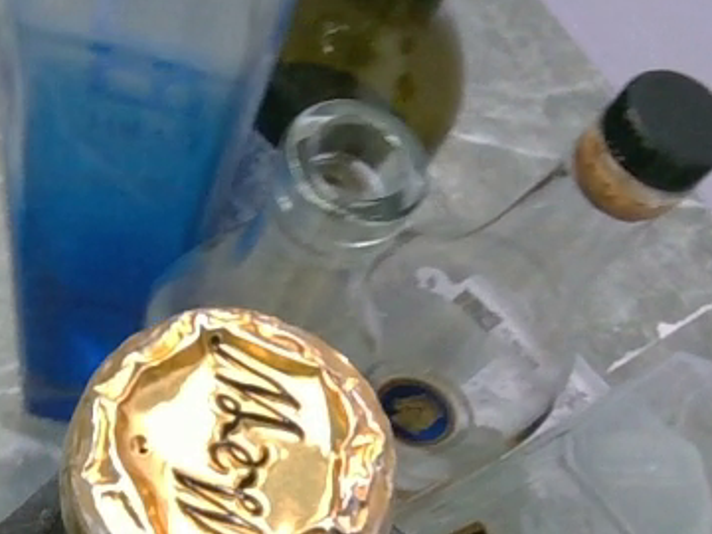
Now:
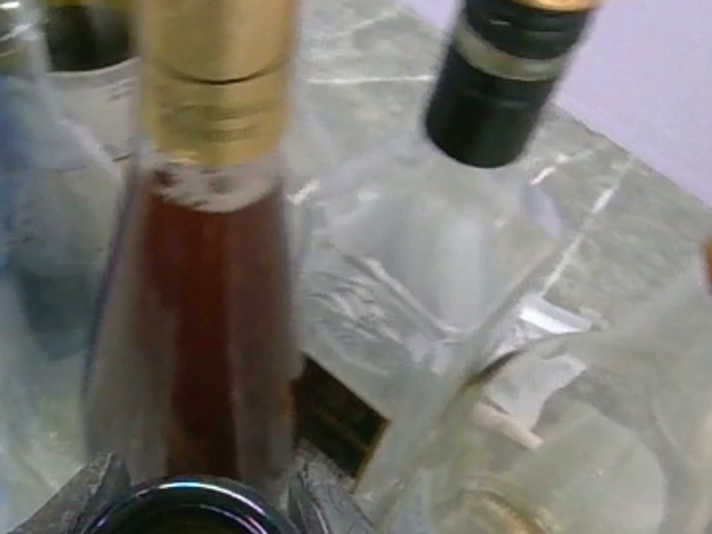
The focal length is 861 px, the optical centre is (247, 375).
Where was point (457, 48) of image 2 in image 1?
out of view
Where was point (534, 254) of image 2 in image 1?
out of view
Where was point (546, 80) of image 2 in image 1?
out of view
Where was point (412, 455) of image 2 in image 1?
out of view
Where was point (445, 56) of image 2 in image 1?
out of view
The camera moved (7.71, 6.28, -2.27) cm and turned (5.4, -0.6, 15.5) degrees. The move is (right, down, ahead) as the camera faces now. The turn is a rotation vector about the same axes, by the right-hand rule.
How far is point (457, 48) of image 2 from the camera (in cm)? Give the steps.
Same point in image 1: out of view, so can't triangulate
Depth ≈ 19.8 cm
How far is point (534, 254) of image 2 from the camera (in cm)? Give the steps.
Same point in image 1: out of view, so can't triangulate
Depth ≈ 24.6 cm
